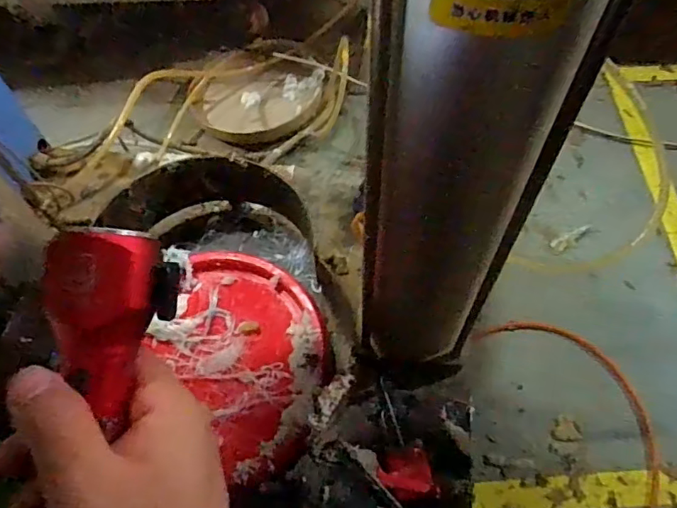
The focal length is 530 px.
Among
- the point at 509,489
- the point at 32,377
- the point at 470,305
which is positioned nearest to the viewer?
the point at 32,377

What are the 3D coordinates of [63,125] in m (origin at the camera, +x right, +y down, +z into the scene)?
(-0.653, -0.306, 1.265)

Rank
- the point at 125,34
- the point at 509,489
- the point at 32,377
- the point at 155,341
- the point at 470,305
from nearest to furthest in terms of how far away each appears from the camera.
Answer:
the point at 32,377 < the point at 470,305 < the point at 155,341 < the point at 509,489 < the point at 125,34

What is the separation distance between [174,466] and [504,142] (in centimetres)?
26.4

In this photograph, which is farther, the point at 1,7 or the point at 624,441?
the point at 1,7

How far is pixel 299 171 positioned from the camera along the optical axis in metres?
0.852

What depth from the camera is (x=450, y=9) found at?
24.9cm

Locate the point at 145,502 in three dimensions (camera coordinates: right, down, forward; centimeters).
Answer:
(-7.1, 9.2, 19.8)

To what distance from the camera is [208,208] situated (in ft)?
2.653

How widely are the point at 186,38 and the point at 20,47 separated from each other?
1.146 ft

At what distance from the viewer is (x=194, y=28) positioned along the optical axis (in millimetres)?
1250

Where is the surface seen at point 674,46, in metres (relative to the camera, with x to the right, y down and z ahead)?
(0.976, -0.603, 1.548)

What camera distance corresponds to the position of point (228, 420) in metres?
0.637

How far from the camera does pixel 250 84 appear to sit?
3.870 ft

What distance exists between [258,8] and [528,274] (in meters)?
0.847

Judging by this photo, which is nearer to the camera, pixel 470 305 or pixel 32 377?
pixel 32 377

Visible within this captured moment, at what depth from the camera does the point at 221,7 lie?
1232 mm

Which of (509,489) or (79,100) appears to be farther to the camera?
(79,100)

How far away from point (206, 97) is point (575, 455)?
0.979 metres

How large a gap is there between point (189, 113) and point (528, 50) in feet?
3.236

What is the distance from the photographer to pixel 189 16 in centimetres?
123.6

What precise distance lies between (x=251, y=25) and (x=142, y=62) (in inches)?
10.77

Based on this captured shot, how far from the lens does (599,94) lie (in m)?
1.107
